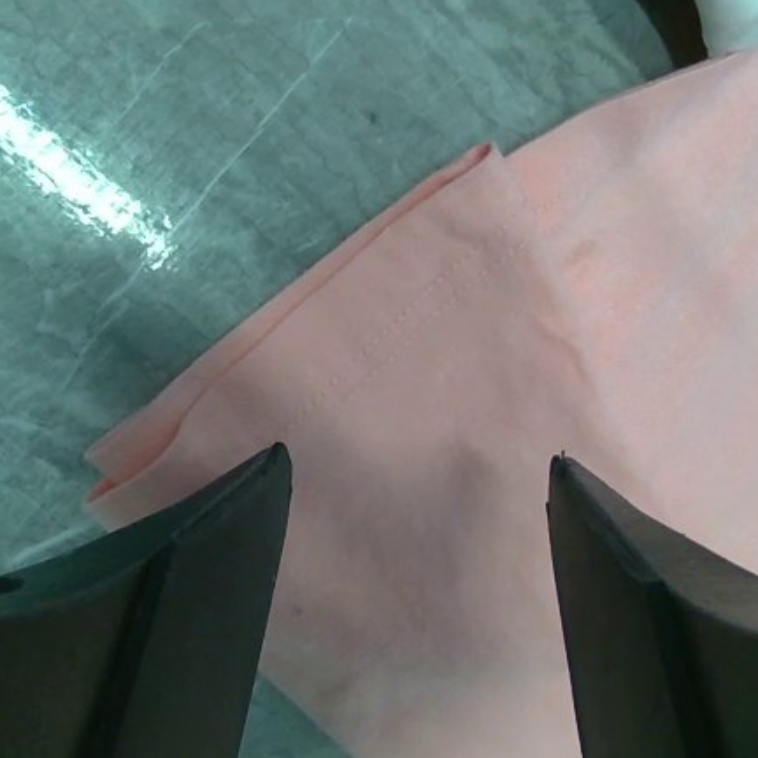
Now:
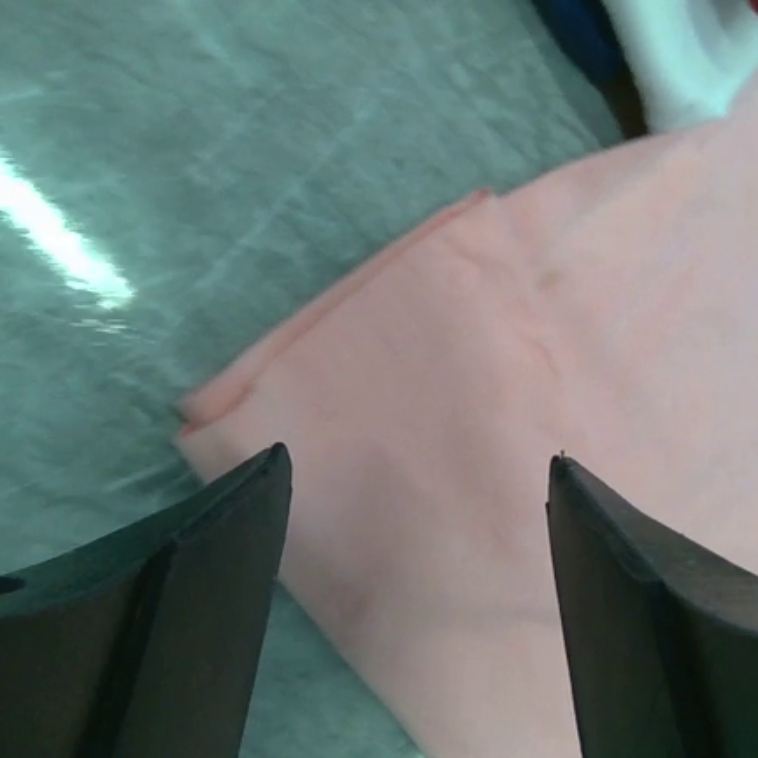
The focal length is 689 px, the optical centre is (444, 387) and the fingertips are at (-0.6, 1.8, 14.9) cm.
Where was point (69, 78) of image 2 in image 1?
out of view
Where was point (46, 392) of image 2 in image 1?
out of view
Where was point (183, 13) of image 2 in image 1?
out of view
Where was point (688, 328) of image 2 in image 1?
[756, 302]
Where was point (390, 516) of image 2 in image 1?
[379, 569]
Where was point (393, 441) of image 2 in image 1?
[379, 476]
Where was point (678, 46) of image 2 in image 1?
out of view
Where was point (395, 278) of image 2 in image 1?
[370, 268]
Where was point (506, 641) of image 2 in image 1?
[529, 695]
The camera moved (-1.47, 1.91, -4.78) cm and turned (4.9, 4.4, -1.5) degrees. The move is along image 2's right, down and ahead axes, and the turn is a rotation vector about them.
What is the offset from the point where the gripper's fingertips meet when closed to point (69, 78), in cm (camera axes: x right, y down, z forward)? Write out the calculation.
In image 1: out of view, so can't triangulate
Estimated depth ≈ 17.0 cm
Right of the camera ≈ -9.4 cm
Down from the camera ≈ -7.7 cm
From the fingertips = (right, down, depth) - fingertips = (-9.4, -7.7, 17.0) - (-0.6, 1.8, 14.9) = (-8.8, -9.5, 2.1) cm
Is that point where the fingertips would close? no
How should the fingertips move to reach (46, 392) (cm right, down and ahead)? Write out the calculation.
In image 1: out of view, so can't triangulate
Estimated depth ≈ 17.2 cm
Right of the camera ≈ -10.1 cm
Down from the camera ≈ 0.1 cm
From the fingertips = (right, down, depth) - fingertips = (-10.1, 0.1, 17.2) - (-0.6, 1.8, 14.9) = (-9.5, -1.7, 2.3) cm
Is that point where the fingertips would close? no
